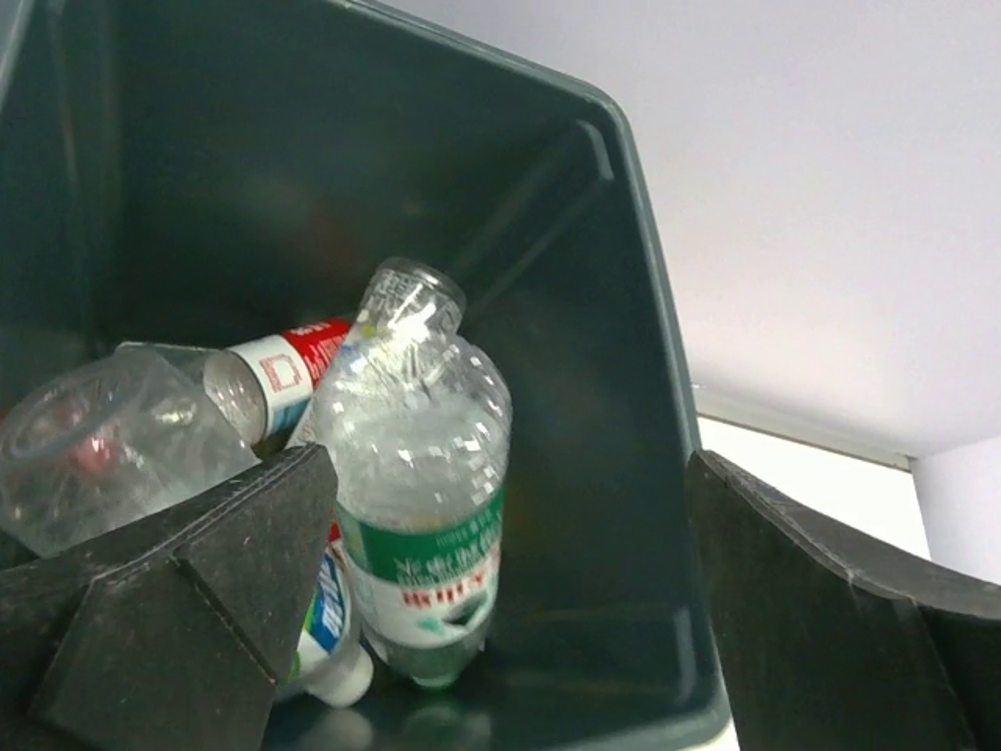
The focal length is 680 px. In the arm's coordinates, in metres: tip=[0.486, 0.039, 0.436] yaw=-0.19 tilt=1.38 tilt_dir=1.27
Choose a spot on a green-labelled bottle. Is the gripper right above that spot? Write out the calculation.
Green-labelled bottle: at (423, 517)
Spot straight below the gripper: (367, 546)
Gap right in the picture ≈ 0.012 m
Gap up in the picture ≈ 0.006 m
Picture right, in the arm's axes = (cos(yaw), sin(yaw)) = (cos(-0.19), sin(-0.19)) = (0.982, -0.189)
Picture up, in the arm's axes = (-sin(yaw), cos(yaw)) = (0.189, 0.982)
Move = gap right * picture right + gap up * picture up = 0.012 * (0.982, -0.189) + 0.006 * (0.189, 0.982) = (0.013, 0.004) m
New position = tip + move = (0.486, 0.039) + (0.013, 0.004) = (0.499, 0.043) m
Distance to move = sqrt(0.013^2 + 0.004^2) = 0.014 m
Lined up (within 0.02 m)? 0.014 < 0.02, so yes
